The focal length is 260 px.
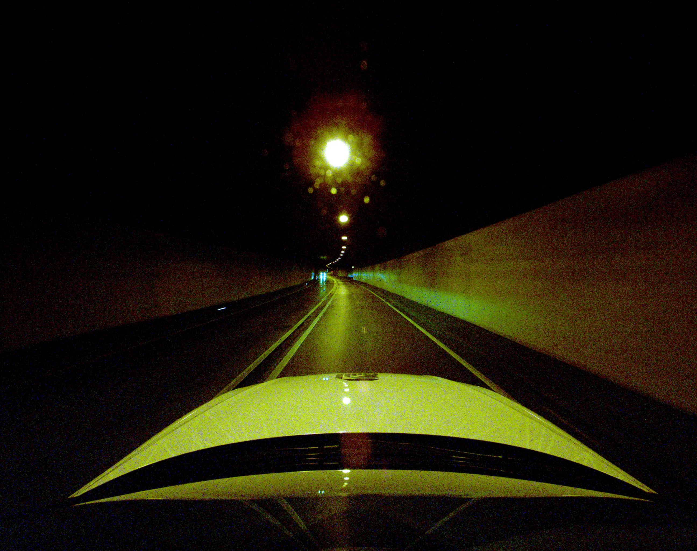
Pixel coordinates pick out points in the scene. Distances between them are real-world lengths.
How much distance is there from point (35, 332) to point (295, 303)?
9.56 m

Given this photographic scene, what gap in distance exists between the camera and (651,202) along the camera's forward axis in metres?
2.99

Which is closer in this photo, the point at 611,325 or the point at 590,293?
the point at 611,325

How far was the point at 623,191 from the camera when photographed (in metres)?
3.30

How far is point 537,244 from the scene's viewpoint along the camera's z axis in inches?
191

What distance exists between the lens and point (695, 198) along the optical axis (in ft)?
8.54

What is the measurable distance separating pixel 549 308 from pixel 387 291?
16127 mm

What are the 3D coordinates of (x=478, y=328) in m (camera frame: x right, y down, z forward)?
(3.10, 1.33, 6.47)

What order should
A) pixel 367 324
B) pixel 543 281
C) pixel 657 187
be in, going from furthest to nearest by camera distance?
pixel 367 324 > pixel 543 281 > pixel 657 187

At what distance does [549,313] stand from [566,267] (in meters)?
0.84

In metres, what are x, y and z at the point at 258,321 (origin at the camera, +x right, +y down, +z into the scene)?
(-3.25, 1.62, 8.92)

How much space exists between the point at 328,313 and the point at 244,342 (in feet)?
14.8

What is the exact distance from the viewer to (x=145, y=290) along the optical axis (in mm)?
7699

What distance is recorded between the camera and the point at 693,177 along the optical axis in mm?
2621

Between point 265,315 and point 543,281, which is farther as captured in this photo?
point 265,315

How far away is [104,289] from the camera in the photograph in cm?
642

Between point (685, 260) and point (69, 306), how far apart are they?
32.9 ft

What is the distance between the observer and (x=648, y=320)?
9.91ft

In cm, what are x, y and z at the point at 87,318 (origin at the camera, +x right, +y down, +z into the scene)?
(-614, 102, 603)

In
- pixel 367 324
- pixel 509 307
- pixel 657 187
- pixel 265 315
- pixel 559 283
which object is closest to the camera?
pixel 657 187

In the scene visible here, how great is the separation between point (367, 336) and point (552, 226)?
4.32m

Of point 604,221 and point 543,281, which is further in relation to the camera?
point 543,281

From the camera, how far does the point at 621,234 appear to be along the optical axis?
3323 mm
